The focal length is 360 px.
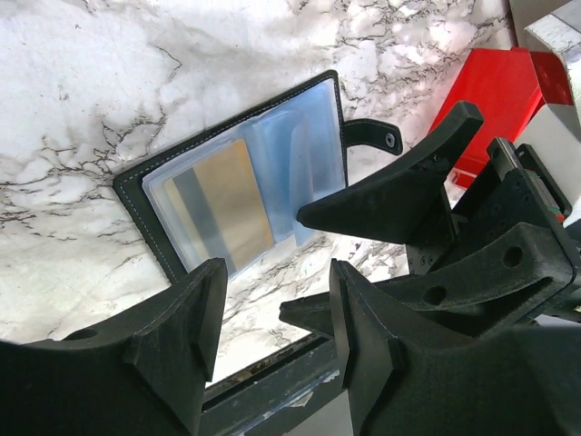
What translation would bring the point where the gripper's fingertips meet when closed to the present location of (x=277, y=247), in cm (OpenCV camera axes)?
(-0.6, 0.1, 13.0)

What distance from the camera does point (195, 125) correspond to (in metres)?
0.193

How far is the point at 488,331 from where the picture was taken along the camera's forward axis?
140mm

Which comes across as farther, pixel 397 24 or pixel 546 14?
pixel 546 14

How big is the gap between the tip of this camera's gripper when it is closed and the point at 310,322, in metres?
0.048

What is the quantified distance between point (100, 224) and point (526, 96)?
1.092 ft

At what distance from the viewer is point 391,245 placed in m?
0.404

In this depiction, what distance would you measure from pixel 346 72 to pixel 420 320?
0.680ft

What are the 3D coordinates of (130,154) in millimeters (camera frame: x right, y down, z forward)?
(-82, -34, 178)

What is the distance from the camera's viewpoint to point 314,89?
0.226m

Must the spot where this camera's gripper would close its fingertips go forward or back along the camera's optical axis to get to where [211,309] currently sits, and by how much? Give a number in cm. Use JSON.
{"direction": "back", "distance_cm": 2.6}

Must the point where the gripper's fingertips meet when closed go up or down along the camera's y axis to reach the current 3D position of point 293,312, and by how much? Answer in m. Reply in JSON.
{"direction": "down", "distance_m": 0.026}

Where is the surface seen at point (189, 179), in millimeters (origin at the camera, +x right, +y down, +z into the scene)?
(-57, -24, 196)

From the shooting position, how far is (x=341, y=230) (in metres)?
0.238

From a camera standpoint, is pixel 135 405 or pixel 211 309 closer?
pixel 135 405

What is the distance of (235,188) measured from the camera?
0.713 ft

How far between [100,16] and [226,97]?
0.069m

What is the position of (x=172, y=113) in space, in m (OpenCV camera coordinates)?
(-0.062, -0.056, 0.182)

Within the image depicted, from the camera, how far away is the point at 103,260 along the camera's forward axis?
191 millimetres

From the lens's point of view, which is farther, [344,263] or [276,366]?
[276,366]

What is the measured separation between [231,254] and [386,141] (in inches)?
5.29

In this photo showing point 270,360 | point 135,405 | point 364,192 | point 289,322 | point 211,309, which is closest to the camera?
point 135,405

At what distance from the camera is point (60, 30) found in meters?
0.140

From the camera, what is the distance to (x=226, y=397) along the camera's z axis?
327 mm

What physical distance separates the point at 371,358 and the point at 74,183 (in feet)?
0.511

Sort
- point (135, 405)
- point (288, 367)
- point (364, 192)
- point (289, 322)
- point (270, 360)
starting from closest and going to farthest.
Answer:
point (135, 405) → point (289, 322) → point (364, 192) → point (270, 360) → point (288, 367)

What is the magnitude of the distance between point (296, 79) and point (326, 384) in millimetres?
369
